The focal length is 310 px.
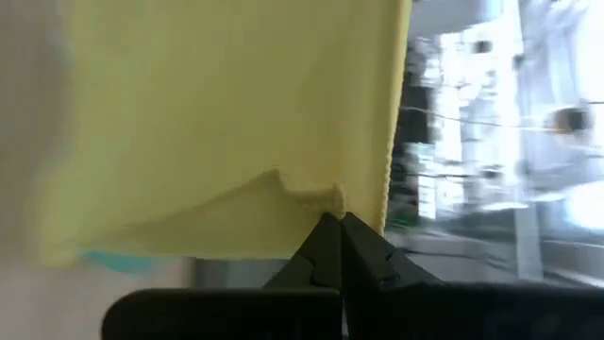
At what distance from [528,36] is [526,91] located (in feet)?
2.08

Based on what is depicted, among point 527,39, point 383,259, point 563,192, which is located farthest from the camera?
point 527,39

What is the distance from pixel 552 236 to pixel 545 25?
2.32m

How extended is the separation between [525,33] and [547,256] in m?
2.48

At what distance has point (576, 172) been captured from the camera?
3051 mm

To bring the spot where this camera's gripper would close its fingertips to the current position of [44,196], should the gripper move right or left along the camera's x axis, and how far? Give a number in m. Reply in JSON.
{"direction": "left", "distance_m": 0.284}

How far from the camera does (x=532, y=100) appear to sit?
11.101ft

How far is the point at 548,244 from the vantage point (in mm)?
3124

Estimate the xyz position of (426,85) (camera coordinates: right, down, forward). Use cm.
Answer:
(151.3, -106.2, 376.0)

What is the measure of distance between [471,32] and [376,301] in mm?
4500

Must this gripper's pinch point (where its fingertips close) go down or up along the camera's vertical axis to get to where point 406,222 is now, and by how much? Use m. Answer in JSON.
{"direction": "down", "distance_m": 0.582}

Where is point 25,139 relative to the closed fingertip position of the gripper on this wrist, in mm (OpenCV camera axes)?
(-289, -51, 195)

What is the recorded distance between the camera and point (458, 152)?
140.89 inches

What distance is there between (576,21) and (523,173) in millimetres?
1636

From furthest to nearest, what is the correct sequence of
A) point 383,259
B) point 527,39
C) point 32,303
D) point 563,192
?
point 527,39 > point 563,192 > point 32,303 > point 383,259

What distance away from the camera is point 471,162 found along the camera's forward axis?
11.570 ft

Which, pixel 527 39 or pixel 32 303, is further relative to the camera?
pixel 527 39

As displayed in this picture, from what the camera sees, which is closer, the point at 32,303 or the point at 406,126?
the point at 32,303

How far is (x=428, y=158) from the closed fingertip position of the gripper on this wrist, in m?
3.84

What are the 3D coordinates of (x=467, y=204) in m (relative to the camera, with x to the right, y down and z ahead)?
(1.880, 0.375, 3.487)

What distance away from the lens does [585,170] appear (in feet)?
9.83

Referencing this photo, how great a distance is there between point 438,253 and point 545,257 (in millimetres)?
1016

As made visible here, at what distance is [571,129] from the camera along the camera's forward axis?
10.300 feet

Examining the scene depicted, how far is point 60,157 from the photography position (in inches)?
13.21

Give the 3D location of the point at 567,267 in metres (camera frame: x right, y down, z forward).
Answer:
(2.590, 0.941, 2.972)

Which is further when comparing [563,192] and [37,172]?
[563,192]

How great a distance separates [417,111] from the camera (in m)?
3.74
